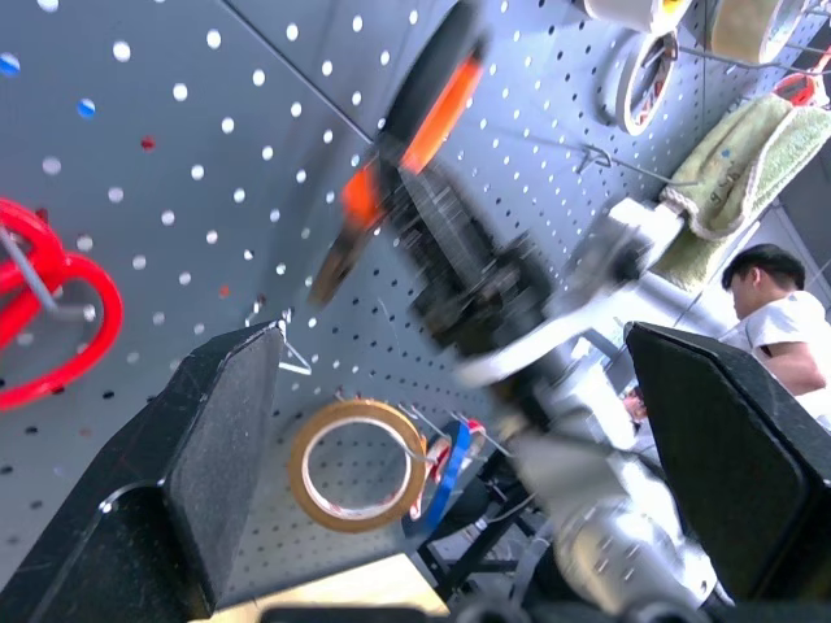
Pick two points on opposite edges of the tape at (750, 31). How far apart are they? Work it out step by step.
Actual span ~ 8.1 cm
Opposite edges: (710, 31), (792, 31)
Apparent span = 792 - 710 = 82 px
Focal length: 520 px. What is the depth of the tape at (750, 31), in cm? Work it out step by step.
Depth = focal length * actual span / apparent span = 520 * 8.1 / 82 = 51.4 cm
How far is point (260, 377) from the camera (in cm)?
9.4
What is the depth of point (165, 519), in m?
0.061
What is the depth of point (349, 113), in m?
0.275
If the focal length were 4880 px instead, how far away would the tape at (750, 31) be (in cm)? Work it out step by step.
Depth = focal length * actual span / apparent span = 4880 * 8.1 / 82 = 482.0 cm
